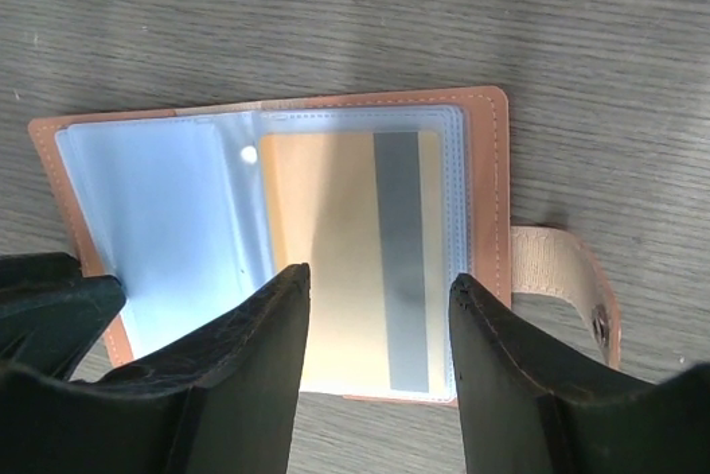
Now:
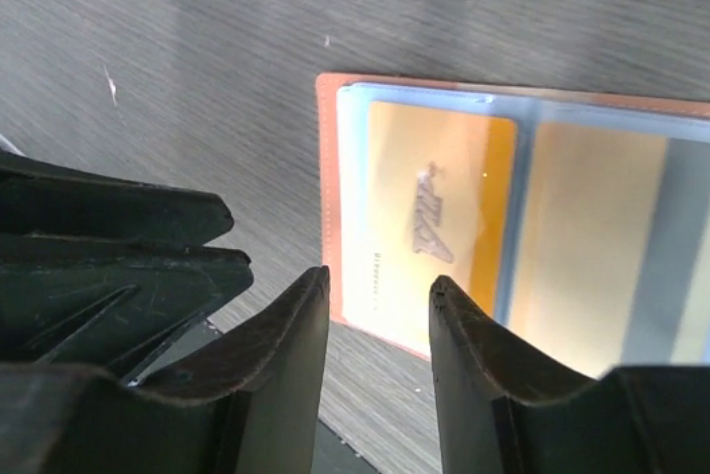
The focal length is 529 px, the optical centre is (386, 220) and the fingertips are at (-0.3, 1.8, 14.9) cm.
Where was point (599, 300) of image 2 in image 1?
[356, 288]
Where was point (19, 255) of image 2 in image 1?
out of view
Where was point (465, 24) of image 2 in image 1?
[145, 50]
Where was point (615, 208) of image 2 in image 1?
[344, 200]
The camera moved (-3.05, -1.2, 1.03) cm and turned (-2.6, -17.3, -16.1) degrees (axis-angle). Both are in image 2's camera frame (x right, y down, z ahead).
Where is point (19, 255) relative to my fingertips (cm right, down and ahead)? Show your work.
Same point in image 1: out of view, so can't triangulate
Estimated depth ≈ 13.5 cm
Right of the camera = (x - centre x) · depth / focal length = (19 - 386) · 13.5 / 529 = -9.4 cm
Down from the camera = (y - centre y) · depth / focal length = (255 - 220) · 13.5 / 529 = 0.9 cm
From the fingertips = (right, down, depth) - fingertips = (-9.4, 0.9, 13.5) - (-0.3, 1.8, 14.9) = (-9.1, -0.9, -1.4) cm
Between the fingers? no
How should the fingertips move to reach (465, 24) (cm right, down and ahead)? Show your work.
Same point in image 1: (145, 50)
Lens distortion: small
With the camera's turn undone = (145, 50) rotated by (2.6, 17.3, 16.1) degrees = (370, 1)
Parallax in x = 370 - 465 = -95 px
Pixels from centre = 370 - 386 = -16 px
Depth = (focal length · move right - pixels from centre · move ahead) / parallax = (529 · (-3.05) - (-16) · 1.03) / (-95) = (-1613.45 - (-16.48)) / (-95) = -1596.97 / (-95) = 16.8 cm
Right of the camera = (x - centre x) · depth / focal length = (465 - 386) · 16.8 / 529 = 2.5 cm
Down from the camera = (y - centre y) · depth / focal length = (24 - 220) · 16.8 / 529 = -6.2 cm
From the fingertips = (right, down, depth) - fingertips = (2.5, -6.2, 16.8) - (-0.3, 1.8, 14.9) = (2.8, -8.0, 1.9) cm
Between the fingers? no
